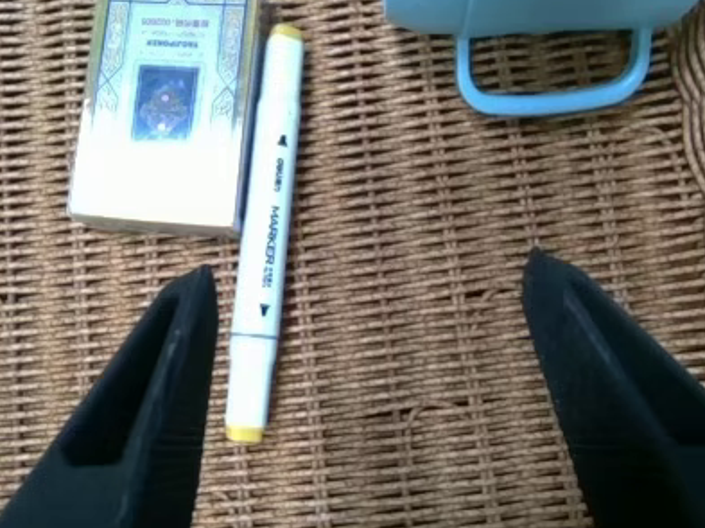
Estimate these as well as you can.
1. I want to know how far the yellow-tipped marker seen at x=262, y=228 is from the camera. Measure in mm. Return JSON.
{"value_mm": 209}
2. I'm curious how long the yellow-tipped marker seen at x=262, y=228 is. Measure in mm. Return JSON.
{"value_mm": 150}
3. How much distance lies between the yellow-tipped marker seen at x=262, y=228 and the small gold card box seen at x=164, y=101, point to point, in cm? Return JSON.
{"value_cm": 5.8}
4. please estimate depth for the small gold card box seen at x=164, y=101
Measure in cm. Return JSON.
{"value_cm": 20.8}
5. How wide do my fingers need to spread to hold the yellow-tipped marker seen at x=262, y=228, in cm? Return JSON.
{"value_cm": 1.6}
